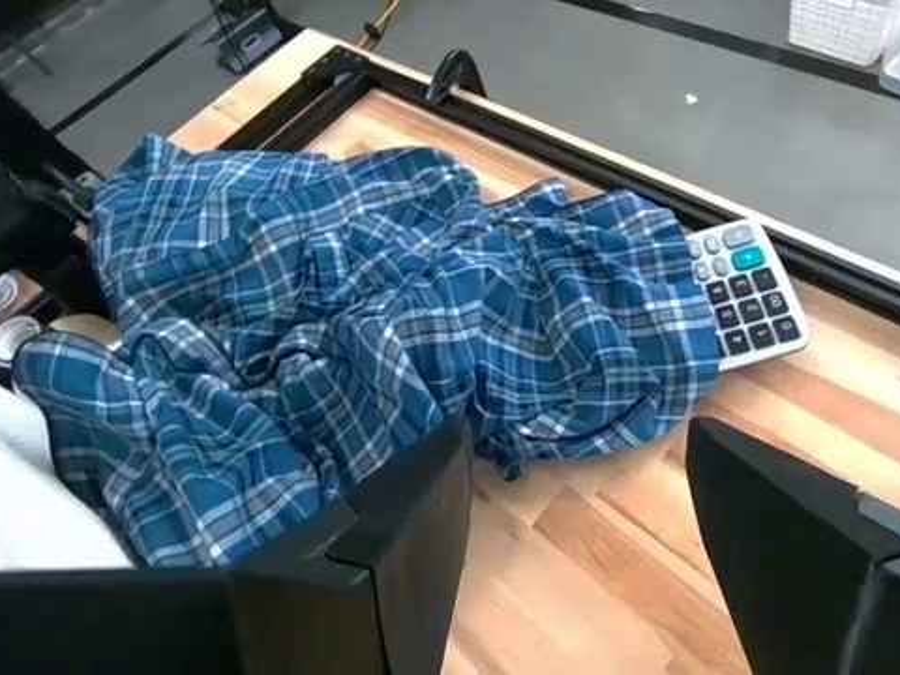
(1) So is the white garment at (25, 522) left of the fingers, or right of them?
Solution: left
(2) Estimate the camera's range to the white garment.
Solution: approx. 295 millimetres
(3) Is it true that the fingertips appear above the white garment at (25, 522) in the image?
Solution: yes
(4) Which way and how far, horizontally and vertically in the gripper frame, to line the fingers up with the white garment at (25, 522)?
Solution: 257 millimetres left and 132 millimetres down
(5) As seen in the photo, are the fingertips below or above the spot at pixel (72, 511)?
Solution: above
